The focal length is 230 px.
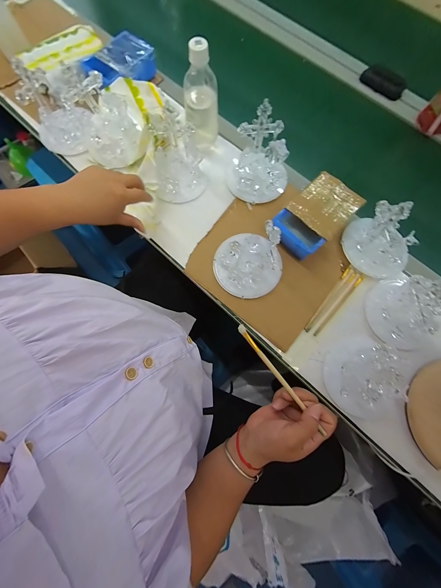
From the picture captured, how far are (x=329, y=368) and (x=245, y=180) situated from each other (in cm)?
39.9

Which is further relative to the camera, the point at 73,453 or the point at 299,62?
the point at 299,62

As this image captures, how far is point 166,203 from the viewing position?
0.476 meters

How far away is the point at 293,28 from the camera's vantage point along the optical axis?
63.4 cm

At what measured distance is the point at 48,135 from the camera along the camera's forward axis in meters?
0.507

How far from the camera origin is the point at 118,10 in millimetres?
1040

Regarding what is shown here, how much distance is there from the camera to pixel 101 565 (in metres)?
0.156

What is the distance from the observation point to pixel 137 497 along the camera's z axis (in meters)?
0.188

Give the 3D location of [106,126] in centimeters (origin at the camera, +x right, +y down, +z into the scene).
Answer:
(-24.3, -35.7, 48.0)

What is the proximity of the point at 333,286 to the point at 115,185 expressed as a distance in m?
0.413

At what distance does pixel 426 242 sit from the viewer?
0.532 metres

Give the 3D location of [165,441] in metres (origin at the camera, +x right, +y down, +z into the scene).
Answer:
(-0.055, 0.145, 0.222)

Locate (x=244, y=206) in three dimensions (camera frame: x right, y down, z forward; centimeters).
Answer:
(5.0, -18.7, 48.0)

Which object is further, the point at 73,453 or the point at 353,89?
the point at 353,89

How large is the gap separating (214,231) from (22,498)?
1.401ft

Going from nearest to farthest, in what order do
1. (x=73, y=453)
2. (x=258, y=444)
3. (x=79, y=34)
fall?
(x=73, y=453) < (x=258, y=444) < (x=79, y=34)

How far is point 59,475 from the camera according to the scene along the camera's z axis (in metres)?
0.164

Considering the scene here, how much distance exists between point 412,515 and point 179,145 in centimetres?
149.5

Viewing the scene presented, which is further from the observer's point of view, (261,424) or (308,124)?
(308,124)

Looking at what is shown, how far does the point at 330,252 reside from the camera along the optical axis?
45.0 centimetres

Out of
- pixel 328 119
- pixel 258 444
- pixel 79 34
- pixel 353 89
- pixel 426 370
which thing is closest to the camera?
pixel 258 444

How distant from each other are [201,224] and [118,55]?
0.461 metres

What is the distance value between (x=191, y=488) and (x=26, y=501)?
23.0cm
